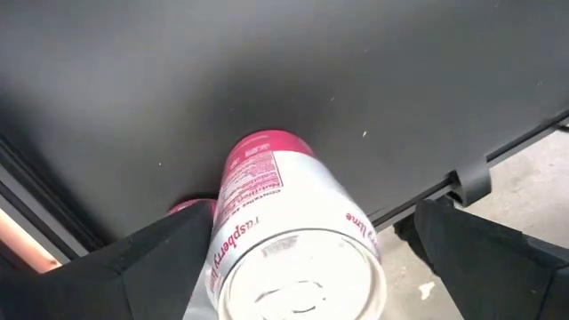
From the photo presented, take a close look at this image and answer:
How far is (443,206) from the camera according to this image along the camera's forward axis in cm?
9.4

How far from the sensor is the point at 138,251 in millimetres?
66

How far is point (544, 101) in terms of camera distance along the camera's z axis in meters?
0.223

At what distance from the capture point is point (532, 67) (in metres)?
0.212

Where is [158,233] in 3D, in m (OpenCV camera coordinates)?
(-0.034, 0.019, 0.076)

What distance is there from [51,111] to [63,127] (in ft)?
0.039

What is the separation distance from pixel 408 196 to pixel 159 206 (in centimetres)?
19.9

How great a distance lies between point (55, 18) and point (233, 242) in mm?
179

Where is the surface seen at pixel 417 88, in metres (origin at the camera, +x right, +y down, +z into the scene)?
(0.094, -0.054, 0.208)

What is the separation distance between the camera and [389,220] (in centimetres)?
24.8

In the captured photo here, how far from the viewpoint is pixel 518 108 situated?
0.222 meters

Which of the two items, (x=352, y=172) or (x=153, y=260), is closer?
(x=153, y=260)

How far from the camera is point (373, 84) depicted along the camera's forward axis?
20.3 centimetres

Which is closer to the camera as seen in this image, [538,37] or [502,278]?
[502,278]

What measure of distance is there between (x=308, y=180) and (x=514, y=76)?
20.4 cm

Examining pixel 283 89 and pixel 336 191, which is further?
pixel 283 89

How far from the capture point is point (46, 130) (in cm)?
18.9

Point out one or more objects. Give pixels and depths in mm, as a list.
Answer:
- pink can [284, 241]: 87 mm
